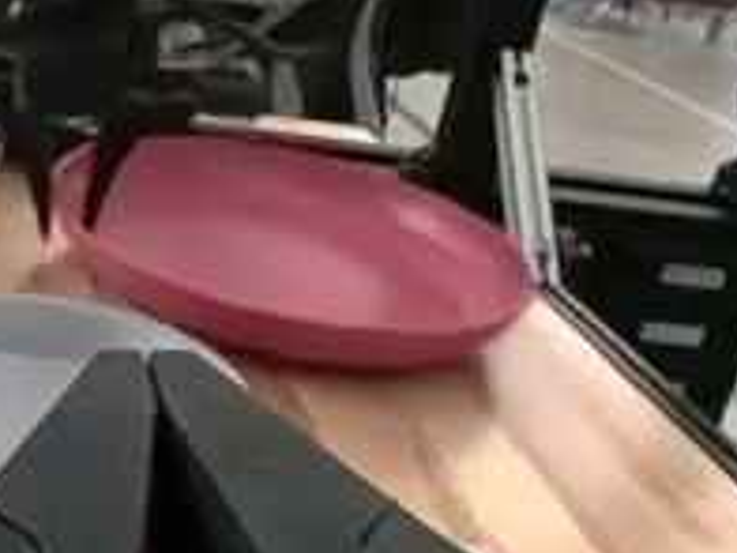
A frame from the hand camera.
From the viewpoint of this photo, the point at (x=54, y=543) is 6.8 centimeters away.
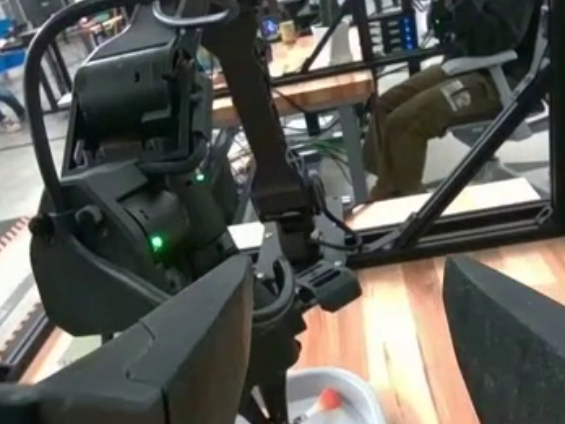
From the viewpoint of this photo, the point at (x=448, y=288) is 10.2 centimeters away.
